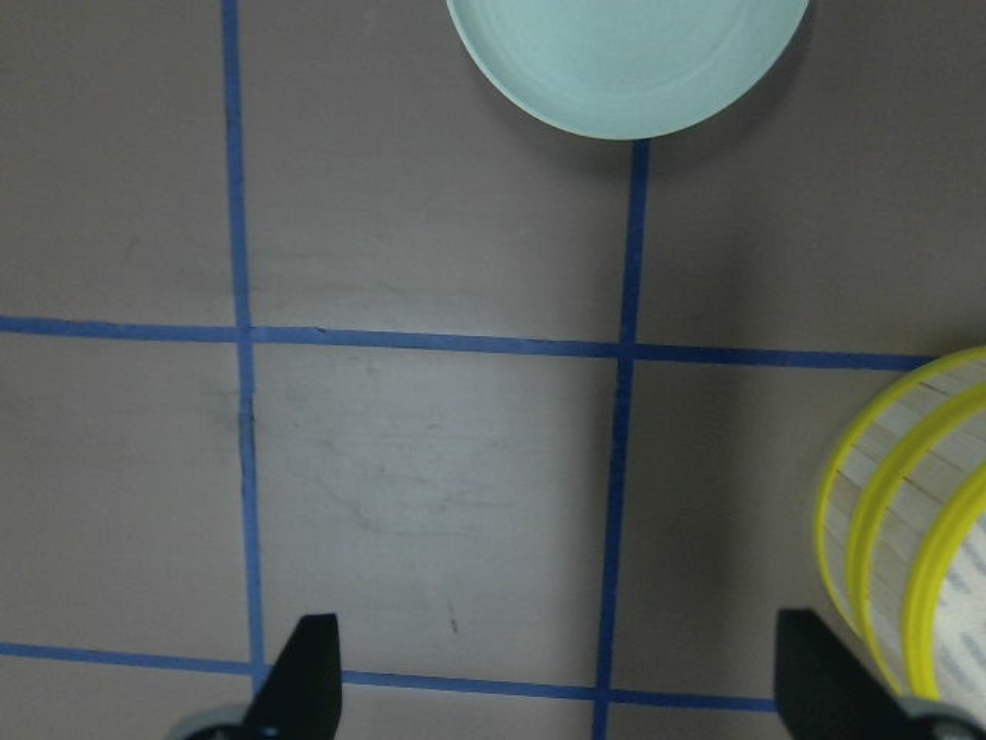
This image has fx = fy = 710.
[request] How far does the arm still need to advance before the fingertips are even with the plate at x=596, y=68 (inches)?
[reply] About 10.5 in along the axis.
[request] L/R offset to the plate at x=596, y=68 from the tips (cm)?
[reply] Probably 4.4 cm to the right.
